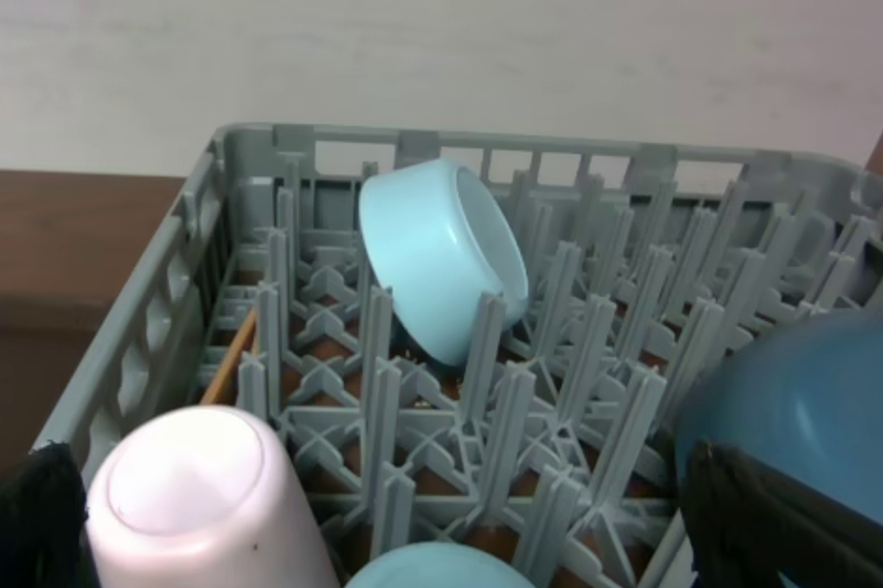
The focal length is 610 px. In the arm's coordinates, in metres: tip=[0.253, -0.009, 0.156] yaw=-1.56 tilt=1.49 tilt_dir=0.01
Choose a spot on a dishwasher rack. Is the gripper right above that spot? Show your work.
Dishwasher rack: at (177, 284)
Spot straight below the gripper: below the picture
Offset right in the picture: about -0.098 m
Offset up in the picture: about 0.208 m
Picture right, in the arm's axes = (cos(yaw), sin(yaw)) = (cos(-1.56), sin(-1.56)) = (0.011, -1.000)
Picture up, in the arm's axes = (-sin(yaw), cos(yaw)) = (1.000, 0.011)
Move = offset right * picture right + offset up * picture up = -0.098 * (0.011, -1.000) + 0.208 * (1.000, 0.011) = (0.207, 0.100) m
New position = tip + move = (0.253, -0.009) + (0.207, 0.100) = (0.460, 0.091) m
Length of the move = sqrt(0.207^2 + 0.100^2) = 0.230 m
Lined up (within 0.02 m)? 0.230 >= 0.02, so no
